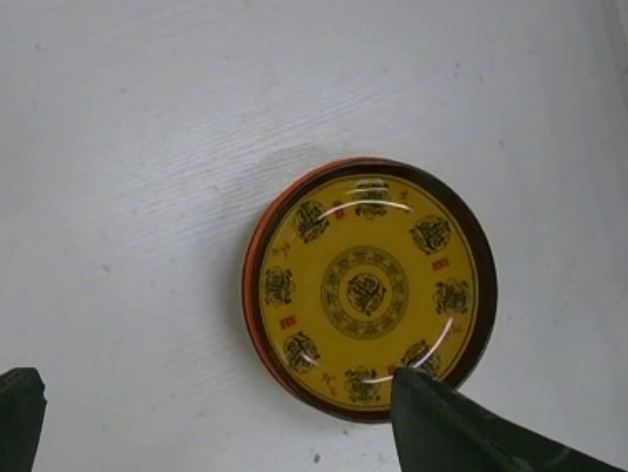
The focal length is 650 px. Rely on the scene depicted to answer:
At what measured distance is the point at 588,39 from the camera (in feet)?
1.57

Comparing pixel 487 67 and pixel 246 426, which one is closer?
pixel 246 426

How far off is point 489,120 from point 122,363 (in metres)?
0.28

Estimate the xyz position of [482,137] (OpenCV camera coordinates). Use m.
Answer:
(0.108, -0.063, 0.448)

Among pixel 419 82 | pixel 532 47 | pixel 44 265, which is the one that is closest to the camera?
pixel 44 265

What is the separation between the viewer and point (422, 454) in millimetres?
122

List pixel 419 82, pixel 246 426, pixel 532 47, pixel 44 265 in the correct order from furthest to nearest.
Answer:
pixel 532 47 > pixel 419 82 > pixel 246 426 > pixel 44 265

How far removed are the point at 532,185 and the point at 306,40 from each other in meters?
0.18

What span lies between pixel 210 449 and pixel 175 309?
0.09 meters

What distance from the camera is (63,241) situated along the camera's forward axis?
358mm

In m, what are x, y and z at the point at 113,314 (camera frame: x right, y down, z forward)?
(-0.115, 0.045, 0.363)

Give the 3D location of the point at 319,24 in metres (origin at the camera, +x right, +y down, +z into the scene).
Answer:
(0.002, -0.129, 0.419)

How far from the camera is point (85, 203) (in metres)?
0.36

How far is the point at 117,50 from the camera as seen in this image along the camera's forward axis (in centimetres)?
37.7

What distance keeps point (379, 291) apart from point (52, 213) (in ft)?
0.64

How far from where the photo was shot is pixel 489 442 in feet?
0.32

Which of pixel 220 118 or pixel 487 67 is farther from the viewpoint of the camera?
pixel 487 67

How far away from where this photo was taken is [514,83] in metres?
0.46

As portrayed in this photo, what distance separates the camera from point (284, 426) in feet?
1.28

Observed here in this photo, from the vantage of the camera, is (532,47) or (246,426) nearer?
(246,426)

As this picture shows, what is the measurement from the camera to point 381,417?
1.222ft

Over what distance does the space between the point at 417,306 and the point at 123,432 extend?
0.619 feet

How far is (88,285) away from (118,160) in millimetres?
74
